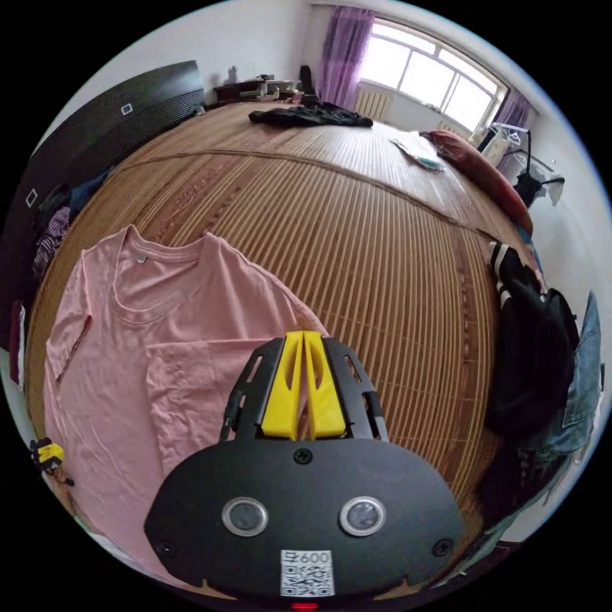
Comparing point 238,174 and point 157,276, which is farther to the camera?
point 238,174

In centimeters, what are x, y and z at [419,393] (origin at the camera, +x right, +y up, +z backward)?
(26.7, -17.7, -33.8)

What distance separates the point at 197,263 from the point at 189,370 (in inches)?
9.33

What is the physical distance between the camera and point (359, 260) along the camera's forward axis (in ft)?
1.390

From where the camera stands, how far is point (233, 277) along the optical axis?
13.95 inches

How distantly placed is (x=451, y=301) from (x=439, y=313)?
2.98 inches

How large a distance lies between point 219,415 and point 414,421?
16.07 inches

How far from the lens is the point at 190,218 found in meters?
0.425

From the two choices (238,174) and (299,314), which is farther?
(238,174)

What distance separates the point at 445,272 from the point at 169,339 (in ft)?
2.487

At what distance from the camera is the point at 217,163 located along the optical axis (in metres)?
0.526

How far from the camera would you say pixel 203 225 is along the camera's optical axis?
0.418 metres

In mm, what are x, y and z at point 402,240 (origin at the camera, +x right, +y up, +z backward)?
(298, 223, -463)

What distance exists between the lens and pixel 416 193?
1.849 feet

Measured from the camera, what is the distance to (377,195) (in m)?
0.520

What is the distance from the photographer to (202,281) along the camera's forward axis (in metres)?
0.353

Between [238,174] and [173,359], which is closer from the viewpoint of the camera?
[173,359]

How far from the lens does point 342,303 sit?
0.385m

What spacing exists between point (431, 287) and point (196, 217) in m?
0.703

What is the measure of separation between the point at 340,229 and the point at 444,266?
0.356 m

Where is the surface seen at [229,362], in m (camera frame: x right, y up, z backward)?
(-0.136, -0.086, -0.312)
